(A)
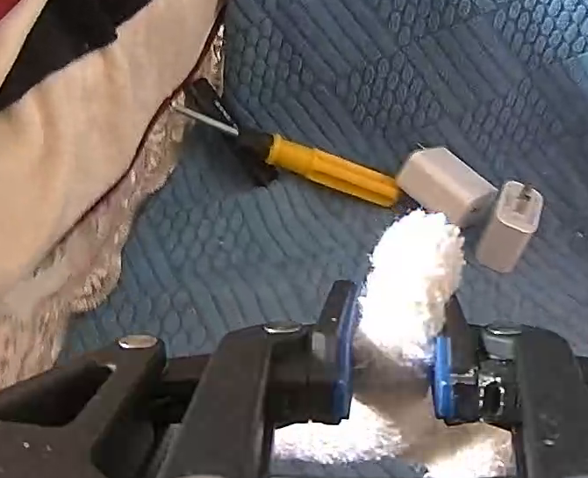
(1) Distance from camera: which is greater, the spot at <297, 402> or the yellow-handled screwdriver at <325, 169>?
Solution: yellow-handled screwdriver at <325, 169>
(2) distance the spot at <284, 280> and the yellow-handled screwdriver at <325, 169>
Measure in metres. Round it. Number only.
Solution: 0.08
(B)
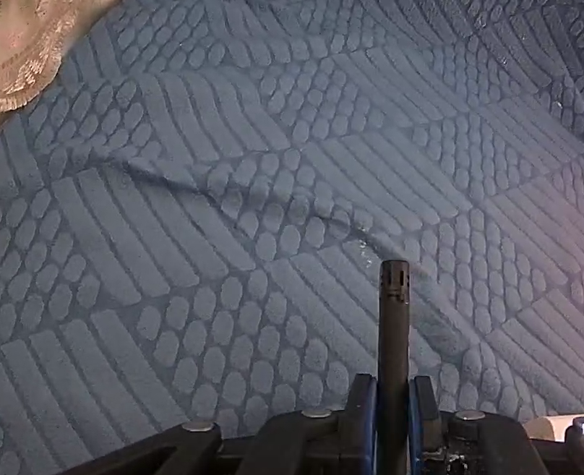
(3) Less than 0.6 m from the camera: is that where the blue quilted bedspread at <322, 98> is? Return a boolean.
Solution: true
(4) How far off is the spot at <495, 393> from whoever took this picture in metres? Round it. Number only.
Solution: 0.22
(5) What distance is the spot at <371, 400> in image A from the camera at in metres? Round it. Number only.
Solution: 0.13
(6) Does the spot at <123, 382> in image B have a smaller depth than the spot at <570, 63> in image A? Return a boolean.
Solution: true
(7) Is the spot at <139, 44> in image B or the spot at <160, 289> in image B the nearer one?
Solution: spot at <160, 289> in image B
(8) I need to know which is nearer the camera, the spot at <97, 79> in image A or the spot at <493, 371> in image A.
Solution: spot at <493, 371> in image A
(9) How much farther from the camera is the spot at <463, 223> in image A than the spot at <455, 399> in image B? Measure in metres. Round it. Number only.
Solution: 0.21
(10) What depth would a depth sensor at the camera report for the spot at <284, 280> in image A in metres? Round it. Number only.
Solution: 0.39
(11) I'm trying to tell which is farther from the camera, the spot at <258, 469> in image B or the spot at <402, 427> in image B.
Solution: spot at <402, 427> in image B
